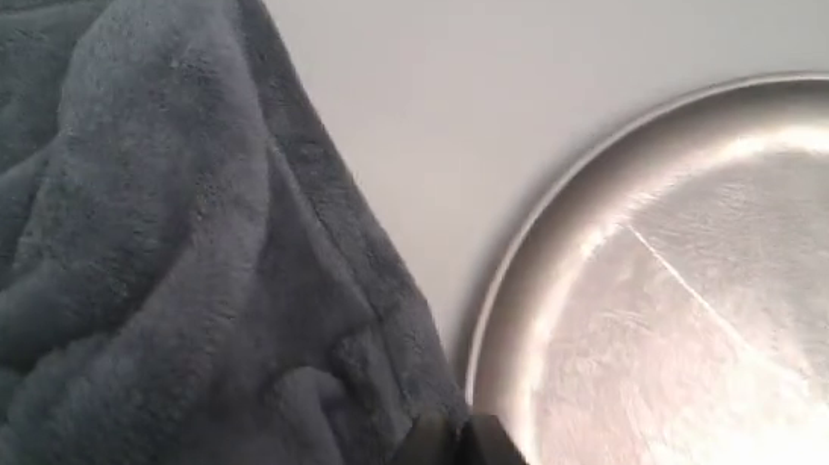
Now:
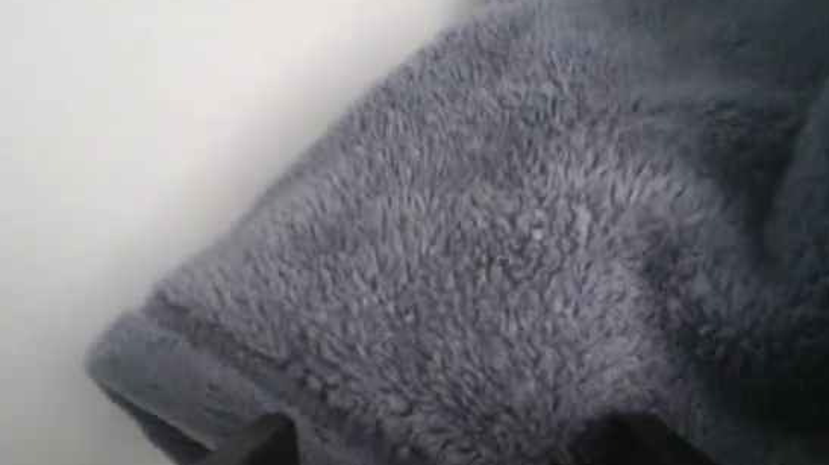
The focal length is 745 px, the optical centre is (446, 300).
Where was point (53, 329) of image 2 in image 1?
out of view
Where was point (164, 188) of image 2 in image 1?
out of view
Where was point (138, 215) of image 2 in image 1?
out of view
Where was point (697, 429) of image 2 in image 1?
moved
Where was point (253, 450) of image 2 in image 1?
on the gripper
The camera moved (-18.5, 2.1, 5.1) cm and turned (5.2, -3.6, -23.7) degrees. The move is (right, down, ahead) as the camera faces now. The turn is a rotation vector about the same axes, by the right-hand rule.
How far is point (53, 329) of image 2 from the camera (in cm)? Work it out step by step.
In image 1: out of view, so can't triangulate
Estimated depth ≈ 21.0 cm
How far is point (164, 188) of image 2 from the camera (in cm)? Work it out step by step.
In image 1: out of view, so can't triangulate
Estimated depth ≈ 22.4 cm
